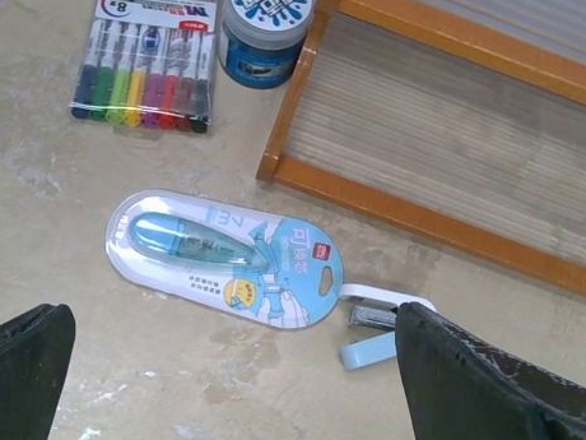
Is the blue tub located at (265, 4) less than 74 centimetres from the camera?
Yes.
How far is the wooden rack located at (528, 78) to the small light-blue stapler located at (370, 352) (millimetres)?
188 millimetres.
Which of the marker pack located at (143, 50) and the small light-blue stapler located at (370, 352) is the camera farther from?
The marker pack.
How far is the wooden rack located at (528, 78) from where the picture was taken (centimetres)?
29.2 centimetres.
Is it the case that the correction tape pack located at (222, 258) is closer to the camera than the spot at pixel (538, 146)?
Yes.
